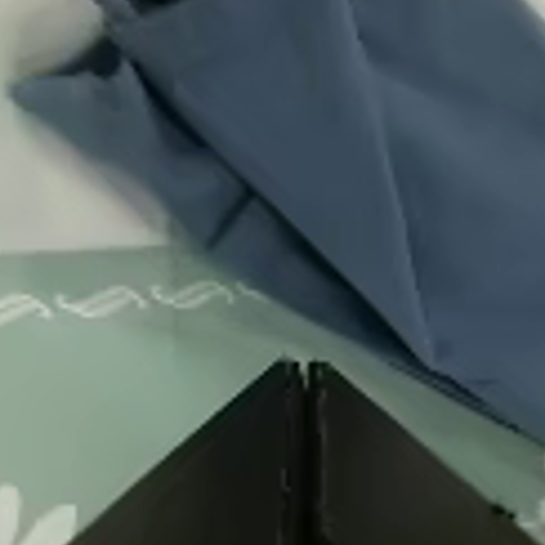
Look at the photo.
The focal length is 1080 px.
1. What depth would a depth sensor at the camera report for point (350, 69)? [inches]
Roughly 15.4 in from the viewpoint.
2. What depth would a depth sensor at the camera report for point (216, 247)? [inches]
Roughly 15.2 in from the viewpoint.
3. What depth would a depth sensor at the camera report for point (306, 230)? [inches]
Roughly 15.4 in from the viewpoint.
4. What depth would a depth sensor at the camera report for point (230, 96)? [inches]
Roughly 14.7 in from the viewpoint.
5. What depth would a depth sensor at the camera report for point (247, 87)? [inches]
Roughly 14.8 in from the viewpoint.
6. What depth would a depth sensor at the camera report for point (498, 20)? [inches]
Roughly 17.1 in from the viewpoint.
